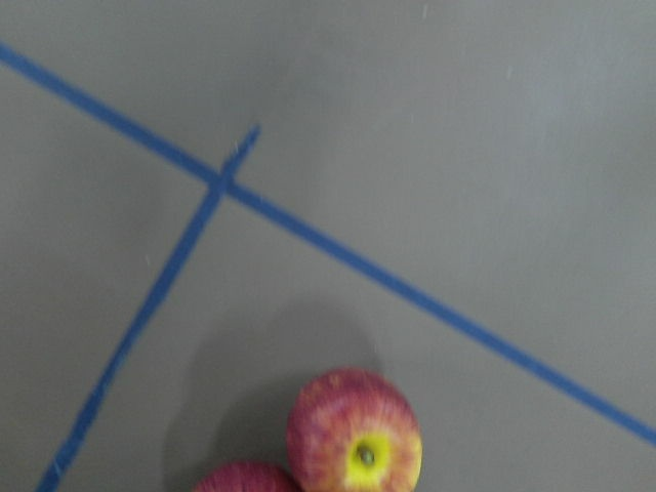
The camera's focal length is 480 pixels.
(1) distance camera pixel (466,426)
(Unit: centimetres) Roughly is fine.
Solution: 30 cm
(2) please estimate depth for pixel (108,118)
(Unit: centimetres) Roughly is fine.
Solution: 28 cm
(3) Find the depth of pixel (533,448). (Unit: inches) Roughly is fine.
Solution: 12 in
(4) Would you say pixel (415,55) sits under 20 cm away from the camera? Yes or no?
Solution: no
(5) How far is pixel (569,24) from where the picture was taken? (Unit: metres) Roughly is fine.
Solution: 0.33 m
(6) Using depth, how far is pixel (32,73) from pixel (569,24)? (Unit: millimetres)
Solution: 352 mm
